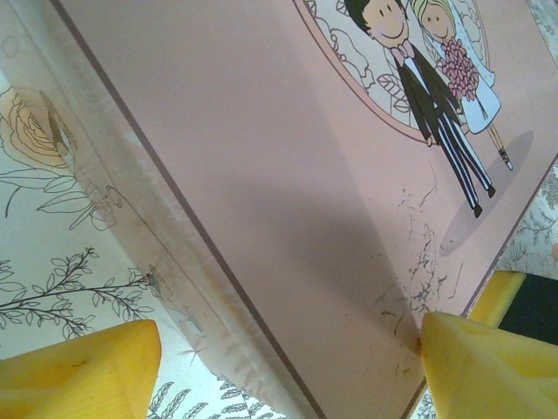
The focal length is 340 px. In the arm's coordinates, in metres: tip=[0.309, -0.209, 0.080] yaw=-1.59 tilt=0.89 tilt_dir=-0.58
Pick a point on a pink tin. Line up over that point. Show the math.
Pink tin: at (261, 175)
Spot straight below the gripper: (288, 334)
Offset right in the picture: about -0.020 m
Offset up in the picture: about 0.036 m
Picture right, in the arm's axes = (cos(yaw), sin(yaw)) = (cos(-1.59), sin(-1.59)) = (-0.019, -1.000)
Picture up, in the arm's axes = (-sin(yaw), cos(yaw)) = (1.000, -0.019)
Move = offset right * picture right + offset up * picture up = -0.020 * (-0.019, -1.000) + 0.036 * (1.000, -0.019) = (0.036, 0.019) m
New position = tip + move = (0.309, -0.209) + (0.036, 0.019) = (0.345, -0.190) m
Length of the move = sqrt(0.036^2 + 0.019^2) = 0.041 m
Already lined up (within 0.02 m)? 0.041 >= 0.02, so no
